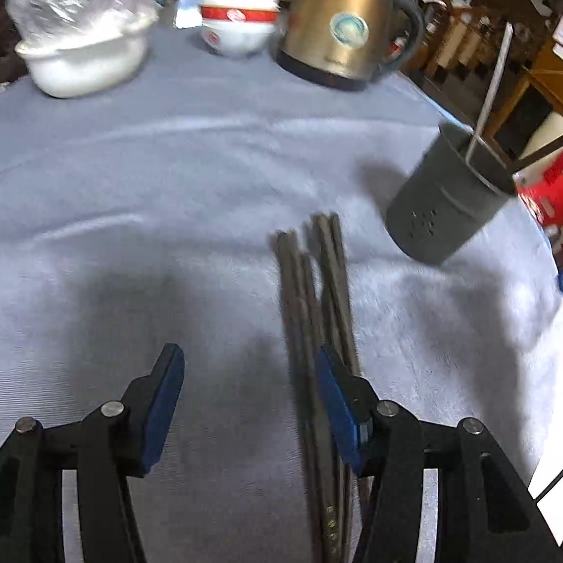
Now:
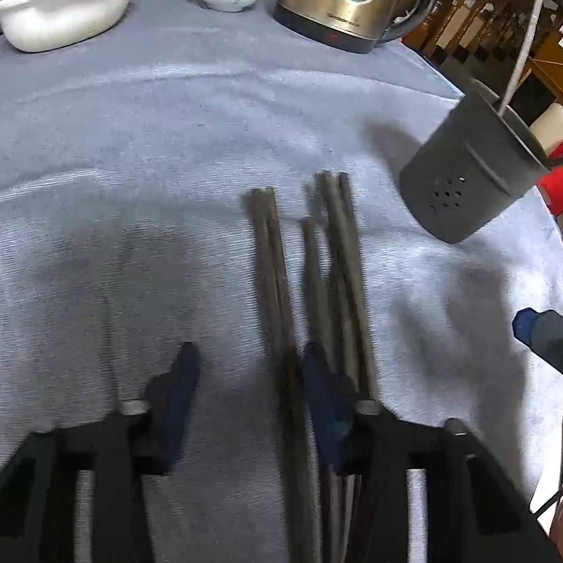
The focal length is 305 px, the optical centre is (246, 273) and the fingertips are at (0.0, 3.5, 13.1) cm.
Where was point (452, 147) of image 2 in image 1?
[425, 186]
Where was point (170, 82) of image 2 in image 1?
[191, 136]
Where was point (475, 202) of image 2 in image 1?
[446, 230]
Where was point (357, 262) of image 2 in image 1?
[344, 287]
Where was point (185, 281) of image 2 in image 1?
[215, 309]
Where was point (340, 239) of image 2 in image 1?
[330, 268]
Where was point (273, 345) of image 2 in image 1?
[295, 361]
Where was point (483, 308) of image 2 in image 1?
[471, 320]
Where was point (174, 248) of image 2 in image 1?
[206, 281]
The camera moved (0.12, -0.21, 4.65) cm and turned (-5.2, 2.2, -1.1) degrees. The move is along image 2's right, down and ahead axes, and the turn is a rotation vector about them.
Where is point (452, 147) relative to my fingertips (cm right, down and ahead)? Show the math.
In image 1: (425, 186)
Lens distortion: too large to triangulate
Depth by eye: about 14.7 cm
Right of the camera: about 12.9 cm
Down from the camera: about -7.9 cm
Offset = (right, down, depth) - fingertips = (12.9, -7.9, 14.7) - (0.0, 3.5, 13.1) = (12.9, -11.4, 1.6) cm
Between the fingers? no
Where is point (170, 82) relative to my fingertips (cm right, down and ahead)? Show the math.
In image 1: (191, 136)
Lens distortion: too large to triangulate
Depth by eye: about 20.4 cm
Right of the camera: about -6.2 cm
Down from the camera: about -15.3 cm
Offset = (right, down, depth) - fingertips = (-6.2, -15.3, 20.4) - (0.0, 3.5, 13.1) = (-6.2, -18.8, 7.3) cm
Between the fingers? no
